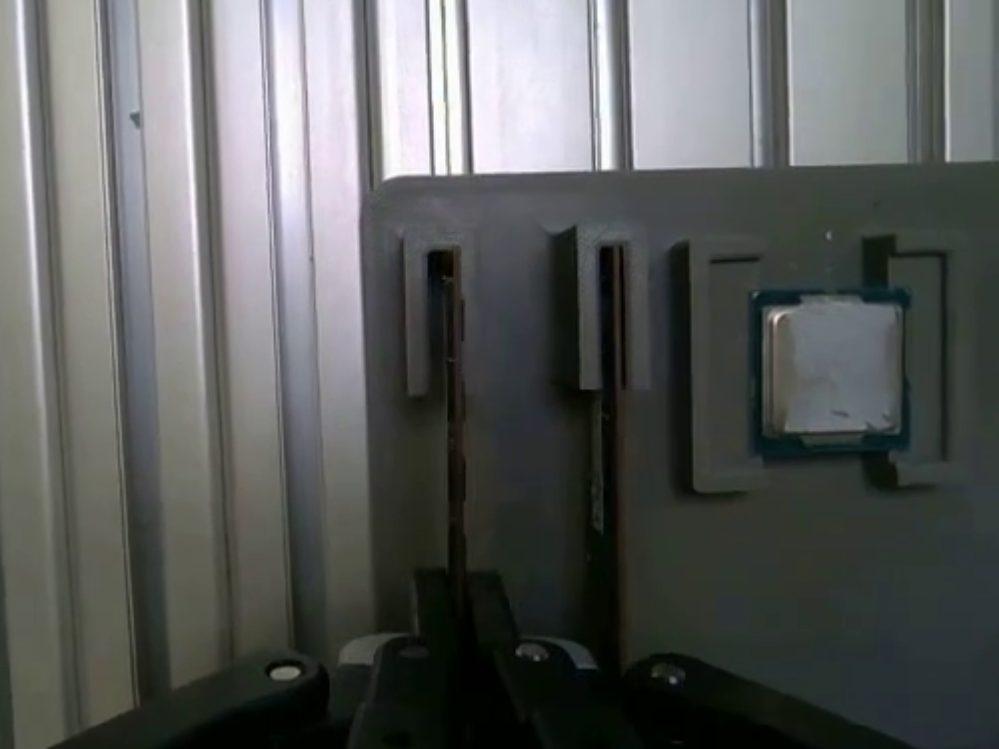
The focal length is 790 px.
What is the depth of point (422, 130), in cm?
19.1
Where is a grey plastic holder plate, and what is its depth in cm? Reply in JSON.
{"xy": [858, 582], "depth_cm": 19.0}
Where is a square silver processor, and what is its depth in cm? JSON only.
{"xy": [830, 346], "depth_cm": 17.6}
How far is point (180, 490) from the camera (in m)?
0.194
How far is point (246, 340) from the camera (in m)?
0.192
